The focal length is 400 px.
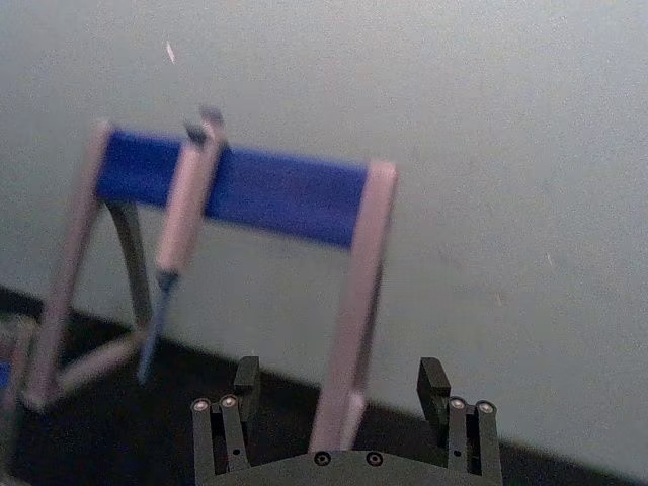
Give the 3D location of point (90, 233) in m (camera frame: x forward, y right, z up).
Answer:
(0.383, -0.223, 0.010)

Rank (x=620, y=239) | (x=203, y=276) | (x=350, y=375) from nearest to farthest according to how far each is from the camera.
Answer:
(x=350, y=375), (x=620, y=239), (x=203, y=276)

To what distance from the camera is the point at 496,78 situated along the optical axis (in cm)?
37.7

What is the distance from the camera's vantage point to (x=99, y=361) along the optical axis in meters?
0.440

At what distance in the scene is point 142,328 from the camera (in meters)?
0.505

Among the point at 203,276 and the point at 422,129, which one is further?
the point at 203,276

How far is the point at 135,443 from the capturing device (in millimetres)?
355

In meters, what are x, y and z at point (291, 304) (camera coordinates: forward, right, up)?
(0.482, -0.037, -0.074)

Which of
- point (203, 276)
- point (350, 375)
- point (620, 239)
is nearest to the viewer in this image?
point (350, 375)

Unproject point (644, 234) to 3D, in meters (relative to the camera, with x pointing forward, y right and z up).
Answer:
(0.368, 0.301, 0.008)

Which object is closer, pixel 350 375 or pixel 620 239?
pixel 350 375

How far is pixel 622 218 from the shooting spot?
1.216 feet

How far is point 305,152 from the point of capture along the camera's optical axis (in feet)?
1.449

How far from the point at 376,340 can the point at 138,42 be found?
0.452 m

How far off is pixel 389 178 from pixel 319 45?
0.653 ft

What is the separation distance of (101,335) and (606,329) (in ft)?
1.928

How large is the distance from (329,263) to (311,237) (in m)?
0.140

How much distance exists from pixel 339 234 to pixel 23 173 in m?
0.513

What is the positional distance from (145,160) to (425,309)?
32.3cm

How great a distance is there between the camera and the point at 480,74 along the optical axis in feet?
1.247

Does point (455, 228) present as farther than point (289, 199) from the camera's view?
Yes

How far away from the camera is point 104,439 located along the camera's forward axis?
0.354 m

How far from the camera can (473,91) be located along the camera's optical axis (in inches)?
15.13
